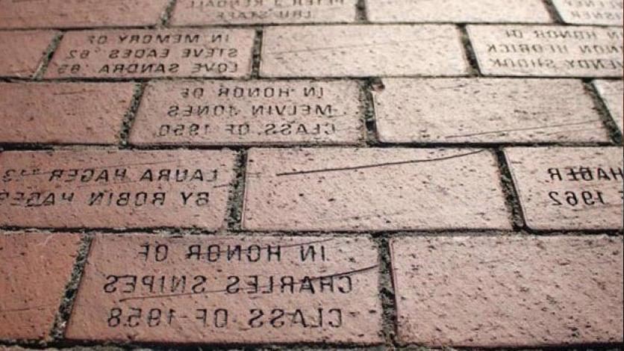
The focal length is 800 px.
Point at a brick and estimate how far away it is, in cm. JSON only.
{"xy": [229, 290], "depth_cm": 53.4}
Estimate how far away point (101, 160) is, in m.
0.61
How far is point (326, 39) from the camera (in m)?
0.70
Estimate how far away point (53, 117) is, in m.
0.64
